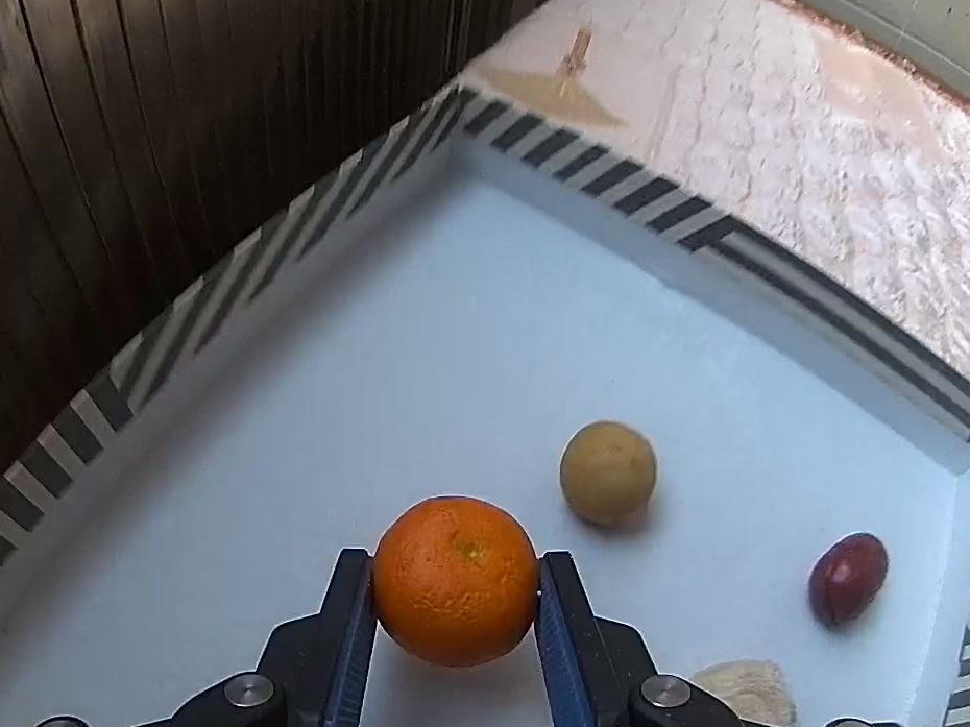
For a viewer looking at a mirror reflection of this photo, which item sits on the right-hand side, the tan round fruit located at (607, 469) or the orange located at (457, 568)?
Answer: The orange
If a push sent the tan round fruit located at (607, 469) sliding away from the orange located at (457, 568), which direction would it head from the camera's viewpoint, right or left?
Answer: Right
